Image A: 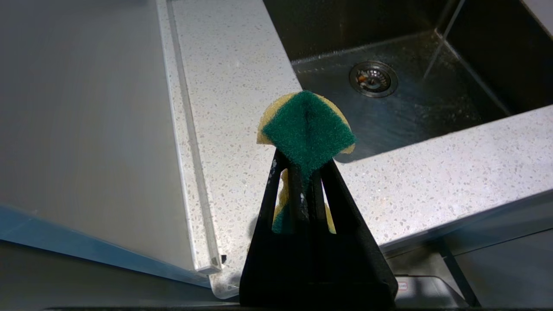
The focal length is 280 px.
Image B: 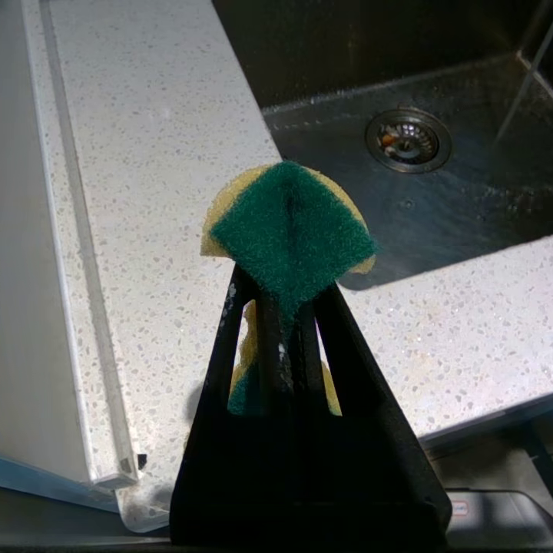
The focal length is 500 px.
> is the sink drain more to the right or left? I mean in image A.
right
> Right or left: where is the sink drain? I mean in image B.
right
